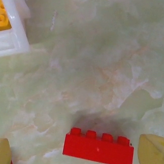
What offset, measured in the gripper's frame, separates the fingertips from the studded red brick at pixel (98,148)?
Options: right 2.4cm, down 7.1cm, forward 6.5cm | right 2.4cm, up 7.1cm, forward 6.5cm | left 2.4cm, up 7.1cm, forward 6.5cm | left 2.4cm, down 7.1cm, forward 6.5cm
right 2.4cm, down 7.1cm, forward 6.5cm

